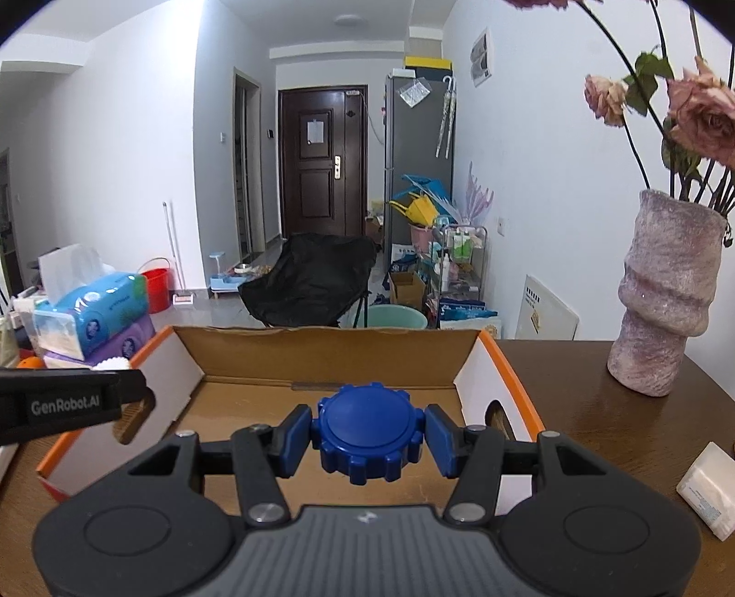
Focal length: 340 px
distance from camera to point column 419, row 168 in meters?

2.58

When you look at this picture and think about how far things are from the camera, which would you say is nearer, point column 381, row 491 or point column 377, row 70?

point column 381, row 491

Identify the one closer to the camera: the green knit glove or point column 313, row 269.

No green knit glove visible

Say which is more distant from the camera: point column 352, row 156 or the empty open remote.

No empty open remote in this image

